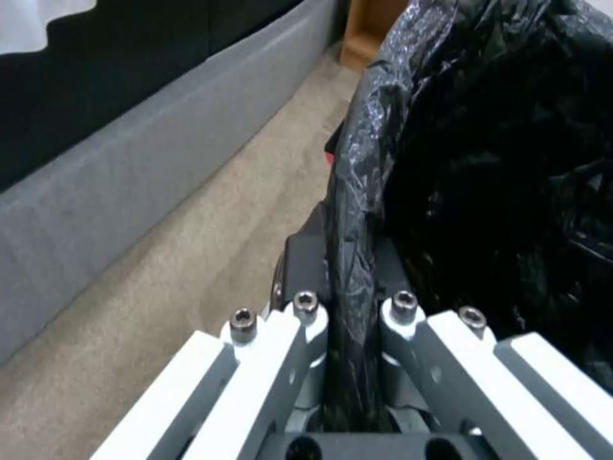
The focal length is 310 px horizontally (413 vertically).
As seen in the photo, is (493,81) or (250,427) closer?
(250,427)

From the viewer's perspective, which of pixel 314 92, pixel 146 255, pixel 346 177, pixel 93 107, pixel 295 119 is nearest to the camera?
pixel 346 177

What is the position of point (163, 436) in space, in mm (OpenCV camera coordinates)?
(-28, 30, 61)

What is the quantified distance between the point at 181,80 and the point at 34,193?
25.9cm

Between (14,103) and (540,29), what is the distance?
432 millimetres

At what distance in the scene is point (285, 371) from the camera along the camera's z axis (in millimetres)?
75

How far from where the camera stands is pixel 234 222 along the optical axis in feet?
2.080

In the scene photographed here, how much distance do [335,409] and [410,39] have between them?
11.2 cm

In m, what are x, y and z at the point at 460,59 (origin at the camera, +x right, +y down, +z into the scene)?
(0.074, -0.062, 0.150)

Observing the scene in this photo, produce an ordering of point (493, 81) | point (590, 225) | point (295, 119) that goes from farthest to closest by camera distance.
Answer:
point (295, 119) → point (590, 225) → point (493, 81)

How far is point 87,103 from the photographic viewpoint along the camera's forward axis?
380mm

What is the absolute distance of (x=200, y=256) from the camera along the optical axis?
1.871ft

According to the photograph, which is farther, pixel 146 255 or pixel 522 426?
pixel 146 255

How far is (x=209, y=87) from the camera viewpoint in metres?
0.571

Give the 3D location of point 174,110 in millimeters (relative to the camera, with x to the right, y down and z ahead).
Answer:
(-216, -145, 508)

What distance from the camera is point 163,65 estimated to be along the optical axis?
48.0 cm

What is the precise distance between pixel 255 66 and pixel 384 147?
64.5cm

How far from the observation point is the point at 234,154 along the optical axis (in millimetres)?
739

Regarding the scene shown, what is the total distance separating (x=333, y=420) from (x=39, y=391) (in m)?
0.481

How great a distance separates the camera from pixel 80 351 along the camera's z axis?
1.434 feet

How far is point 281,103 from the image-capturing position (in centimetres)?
89.2

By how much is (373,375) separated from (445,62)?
0.373 ft

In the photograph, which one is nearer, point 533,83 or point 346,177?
point 346,177
